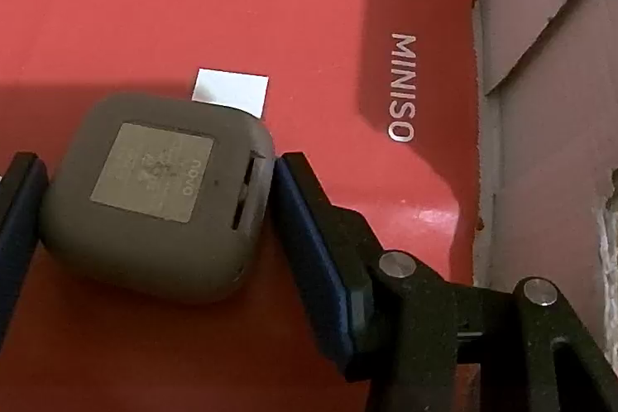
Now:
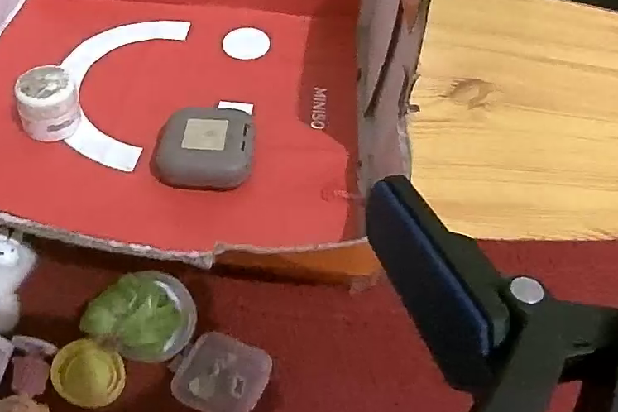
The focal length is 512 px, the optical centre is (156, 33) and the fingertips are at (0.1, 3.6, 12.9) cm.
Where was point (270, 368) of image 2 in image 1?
out of view
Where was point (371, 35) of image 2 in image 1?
out of view
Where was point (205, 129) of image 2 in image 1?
[154, 157]
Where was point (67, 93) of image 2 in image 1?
out of view
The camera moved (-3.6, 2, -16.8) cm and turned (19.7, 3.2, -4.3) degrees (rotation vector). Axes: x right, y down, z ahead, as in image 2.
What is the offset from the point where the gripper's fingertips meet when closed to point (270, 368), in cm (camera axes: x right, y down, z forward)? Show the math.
Match in image 1: out of view, so can't triangulate
Depth ≈ 17.0 cm
Right of the camera ≈ 4.6 cm
Down from the camera ≈ 13.5 cm
From the fingertips = (right, down, depth) - fingertips = (4.6, 13.5, 17.0) - (0.1, 3.6, 12.9) = (4.5, 9.9, 4.1) cm
Is that point where the fingertips would close? no
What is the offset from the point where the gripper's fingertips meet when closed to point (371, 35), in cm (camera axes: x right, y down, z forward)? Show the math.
Match in image 1: out of view, so can't triangulate
Depth ≈ 32.2 cm
Right of the camera ≈ 14.4 cm
Down from the camera ≈ 0.1 cm
From the fingertips = (right, down, depth) - fingertips = (14.4, 0.1, 32.2) - (0.1, 3.6, 12.9) = (14.3, -3.5, 19.3) cm
Is that point where the fingertips would close? no
